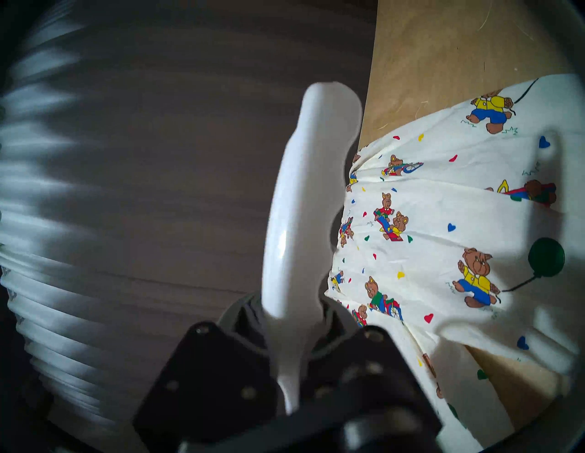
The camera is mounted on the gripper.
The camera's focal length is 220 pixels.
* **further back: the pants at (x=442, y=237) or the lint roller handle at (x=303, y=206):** pants
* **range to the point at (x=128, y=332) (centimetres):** 110
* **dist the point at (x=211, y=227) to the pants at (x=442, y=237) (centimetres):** 100
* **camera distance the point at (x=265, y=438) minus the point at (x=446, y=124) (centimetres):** -15
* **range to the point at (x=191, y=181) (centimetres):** 99
